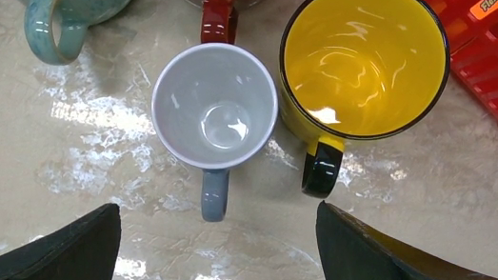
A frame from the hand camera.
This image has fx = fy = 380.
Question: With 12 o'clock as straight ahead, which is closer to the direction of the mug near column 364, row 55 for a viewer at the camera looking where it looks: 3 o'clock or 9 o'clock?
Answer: 3 o'clock.

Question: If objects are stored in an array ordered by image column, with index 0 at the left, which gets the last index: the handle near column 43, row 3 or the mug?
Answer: The mug.

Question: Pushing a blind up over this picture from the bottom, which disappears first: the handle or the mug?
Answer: The mug.

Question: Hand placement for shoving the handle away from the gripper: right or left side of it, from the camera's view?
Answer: Right.

